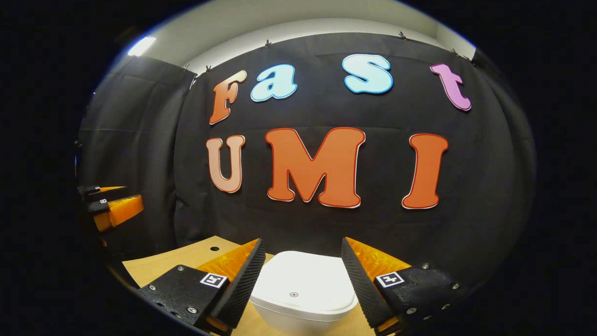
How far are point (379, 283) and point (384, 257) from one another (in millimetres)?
43

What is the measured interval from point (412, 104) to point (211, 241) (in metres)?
1.193

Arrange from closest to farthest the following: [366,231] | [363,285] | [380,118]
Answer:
[363,285], [380,118], [366,231]

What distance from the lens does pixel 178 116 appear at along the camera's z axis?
0.722 metres

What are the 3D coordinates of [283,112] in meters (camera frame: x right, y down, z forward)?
(-0.055, -0.228, 0.529)

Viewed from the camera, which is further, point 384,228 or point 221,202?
point 221,202

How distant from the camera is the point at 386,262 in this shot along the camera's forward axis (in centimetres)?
8.7

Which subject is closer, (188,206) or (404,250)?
(404,250)

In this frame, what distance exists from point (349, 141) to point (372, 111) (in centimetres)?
13.4

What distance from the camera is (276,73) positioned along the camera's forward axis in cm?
53.3

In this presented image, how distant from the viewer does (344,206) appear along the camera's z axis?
18.60 inches

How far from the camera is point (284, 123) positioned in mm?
530

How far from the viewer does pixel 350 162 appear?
1.463 feet

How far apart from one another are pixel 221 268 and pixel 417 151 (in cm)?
52.2

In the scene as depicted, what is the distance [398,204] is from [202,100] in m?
1.157

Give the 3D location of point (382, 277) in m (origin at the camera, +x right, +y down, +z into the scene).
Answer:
(0.052, 0.077, 0.064)

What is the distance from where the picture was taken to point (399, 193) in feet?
1.325

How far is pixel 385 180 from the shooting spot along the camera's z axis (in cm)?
41.8

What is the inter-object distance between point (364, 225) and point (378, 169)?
219 millimetres

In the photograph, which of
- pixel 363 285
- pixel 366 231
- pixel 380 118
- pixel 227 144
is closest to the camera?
pixel 363 285

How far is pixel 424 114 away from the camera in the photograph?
340 mm

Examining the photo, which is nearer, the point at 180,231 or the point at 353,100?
the point at 353,100

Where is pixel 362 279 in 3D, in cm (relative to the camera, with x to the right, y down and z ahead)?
(4.3, 8.6, 7.3)
